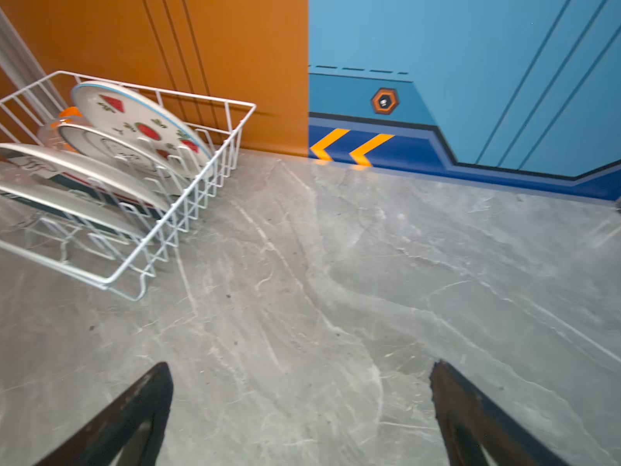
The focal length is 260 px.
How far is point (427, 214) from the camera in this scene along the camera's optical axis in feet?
1.47

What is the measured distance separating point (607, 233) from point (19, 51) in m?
1.12

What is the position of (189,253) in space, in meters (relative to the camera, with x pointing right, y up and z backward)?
(-0.185, -0.029, -0.393)

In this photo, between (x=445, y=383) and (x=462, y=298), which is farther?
(x=462, y=298)

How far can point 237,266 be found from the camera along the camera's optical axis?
1.251ft

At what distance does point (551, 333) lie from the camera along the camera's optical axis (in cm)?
33.4

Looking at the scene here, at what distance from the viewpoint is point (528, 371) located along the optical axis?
30.9 centimetres

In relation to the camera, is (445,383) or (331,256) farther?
(331,256)

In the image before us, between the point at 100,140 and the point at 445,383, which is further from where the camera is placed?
the point at 100,140

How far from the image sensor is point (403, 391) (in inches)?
11.60

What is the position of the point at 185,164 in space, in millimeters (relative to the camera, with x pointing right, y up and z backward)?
(-210, 108, -427)

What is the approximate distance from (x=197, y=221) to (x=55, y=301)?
8.27 inches

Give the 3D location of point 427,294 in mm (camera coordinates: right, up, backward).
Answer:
(157, -77, -362)

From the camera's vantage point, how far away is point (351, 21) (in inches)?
14.87

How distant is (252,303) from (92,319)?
0.21m

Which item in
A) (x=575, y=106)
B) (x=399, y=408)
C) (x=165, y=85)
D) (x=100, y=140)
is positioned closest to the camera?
(x=399, y=408)

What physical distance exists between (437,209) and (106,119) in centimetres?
55.3

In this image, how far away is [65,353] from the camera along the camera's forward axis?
309 millimetres

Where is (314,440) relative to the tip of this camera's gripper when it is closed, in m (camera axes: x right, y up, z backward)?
(0.008, -0.146, -0.172)

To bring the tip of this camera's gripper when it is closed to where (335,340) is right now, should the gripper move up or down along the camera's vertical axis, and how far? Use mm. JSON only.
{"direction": "down", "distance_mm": 75}

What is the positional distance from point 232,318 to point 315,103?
37.1cm

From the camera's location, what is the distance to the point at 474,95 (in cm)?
41.7

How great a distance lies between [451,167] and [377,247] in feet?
0.81

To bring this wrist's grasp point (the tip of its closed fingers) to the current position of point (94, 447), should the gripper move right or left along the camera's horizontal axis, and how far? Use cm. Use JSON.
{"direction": "left", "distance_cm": 4.6}

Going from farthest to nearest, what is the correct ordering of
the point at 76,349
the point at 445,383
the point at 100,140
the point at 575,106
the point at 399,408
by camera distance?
the point at 575,106
the point at 100,140
the point at 76,349
the point at 399,408
the point at 445,383

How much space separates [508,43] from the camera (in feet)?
1.19

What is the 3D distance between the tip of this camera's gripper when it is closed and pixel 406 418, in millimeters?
249
